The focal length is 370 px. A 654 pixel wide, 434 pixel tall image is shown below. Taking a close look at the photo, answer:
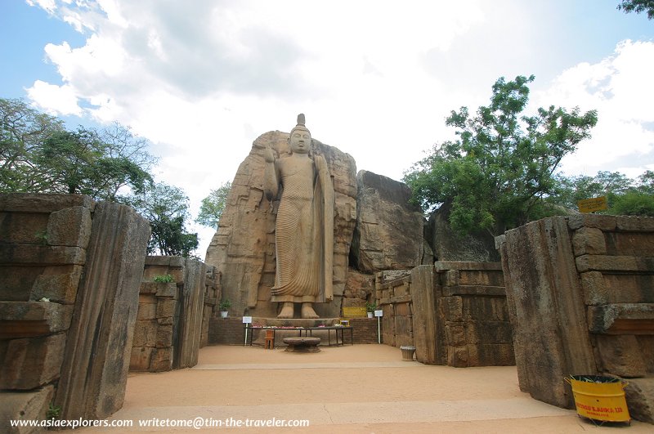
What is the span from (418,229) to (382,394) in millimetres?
12388

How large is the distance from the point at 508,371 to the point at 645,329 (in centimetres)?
312

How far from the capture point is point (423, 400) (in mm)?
4559

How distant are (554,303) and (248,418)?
3.68 metres

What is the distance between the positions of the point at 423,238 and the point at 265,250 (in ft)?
24.4

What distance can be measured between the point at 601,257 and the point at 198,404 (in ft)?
16.0

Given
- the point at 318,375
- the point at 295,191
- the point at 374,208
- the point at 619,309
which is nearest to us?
the point at 619,309

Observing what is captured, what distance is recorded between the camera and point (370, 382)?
18.7 feet

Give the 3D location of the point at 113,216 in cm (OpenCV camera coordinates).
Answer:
(-227, -1, 389)

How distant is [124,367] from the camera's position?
4.09 metres

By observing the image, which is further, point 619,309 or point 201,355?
point 201,355

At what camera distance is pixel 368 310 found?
1347cm

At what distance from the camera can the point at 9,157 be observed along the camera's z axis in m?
14.8

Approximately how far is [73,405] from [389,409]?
320 cm

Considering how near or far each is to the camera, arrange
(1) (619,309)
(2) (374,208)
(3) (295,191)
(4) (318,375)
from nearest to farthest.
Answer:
1. (1) (619,309)
2. (4) (318,375)
3. (3) (295,191)
4. (2) (374,208)

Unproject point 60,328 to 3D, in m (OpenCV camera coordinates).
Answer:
(-2.46, 1.03, 3.38)

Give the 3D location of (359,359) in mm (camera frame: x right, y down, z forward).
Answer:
(749, 3298, 8500)

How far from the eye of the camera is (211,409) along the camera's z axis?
4.08 metres

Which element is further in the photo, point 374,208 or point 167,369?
point 374,208

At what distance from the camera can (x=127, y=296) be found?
4066 mm

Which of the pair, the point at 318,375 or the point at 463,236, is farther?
the point at 463,236

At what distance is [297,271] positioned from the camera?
1300 cm

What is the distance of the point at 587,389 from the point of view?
143 inches
